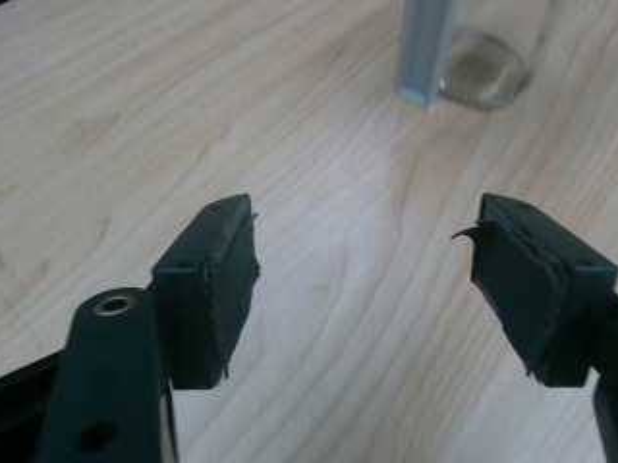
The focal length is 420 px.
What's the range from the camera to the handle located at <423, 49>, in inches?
7.8
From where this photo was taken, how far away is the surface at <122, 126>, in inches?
9.8
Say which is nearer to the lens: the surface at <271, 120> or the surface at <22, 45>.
surface at <271, 120>
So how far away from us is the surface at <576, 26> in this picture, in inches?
10.4
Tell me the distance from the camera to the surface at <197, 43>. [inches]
11.4
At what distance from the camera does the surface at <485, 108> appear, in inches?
9.1
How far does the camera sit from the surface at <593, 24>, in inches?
10.4
